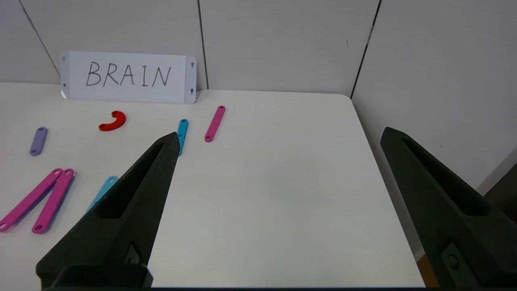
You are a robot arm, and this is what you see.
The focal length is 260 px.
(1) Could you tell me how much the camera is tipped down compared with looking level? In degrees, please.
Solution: 44
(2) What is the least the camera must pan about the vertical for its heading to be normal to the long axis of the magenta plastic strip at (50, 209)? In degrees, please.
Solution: 83
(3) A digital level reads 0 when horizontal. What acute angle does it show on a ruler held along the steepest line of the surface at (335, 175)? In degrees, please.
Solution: 0
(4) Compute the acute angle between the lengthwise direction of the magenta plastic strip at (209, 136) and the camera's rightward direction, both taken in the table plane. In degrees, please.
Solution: 80
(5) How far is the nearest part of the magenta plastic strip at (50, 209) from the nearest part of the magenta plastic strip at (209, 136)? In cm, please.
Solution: 25
